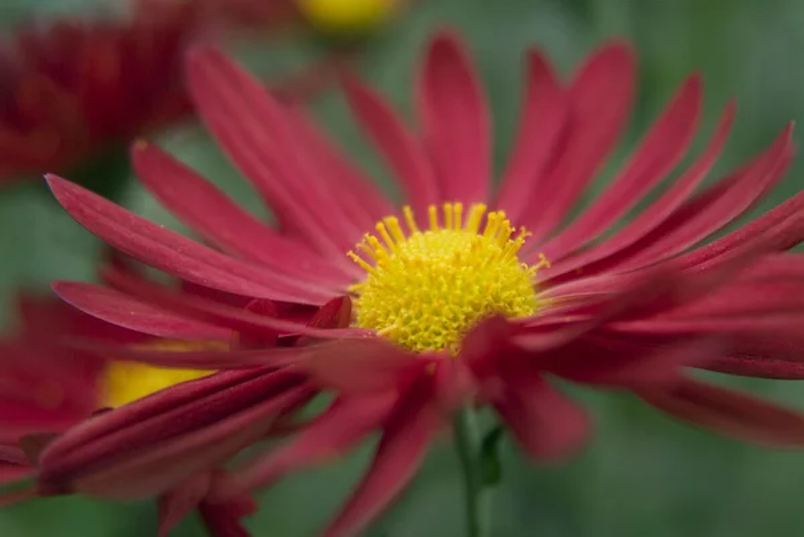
Along the viewing direction, how far away is the pink petal at (174, 248)? Give it in millimeters. Tell me briefly.
Measured from the camera, the pink petal at (174, 248) is 127 mm away.
I want to know how far the yellow disc floret at (442, 276) is from the camera. Give it in millimeters. Tell me briefly.
The yellow disc floret at (442, 276) appears at a camera distance of 132 mm.
What depth would a depth sensor at the camera report for the spot at pixel (517, 218)? Give it in millimeters. Tell me briefly.
The depth of the spot at pixel (517, 218) is 150 mm.
Tell me if the spot at pixel (399, 319) is nearer to the camera than 75 mm. True or false?
False
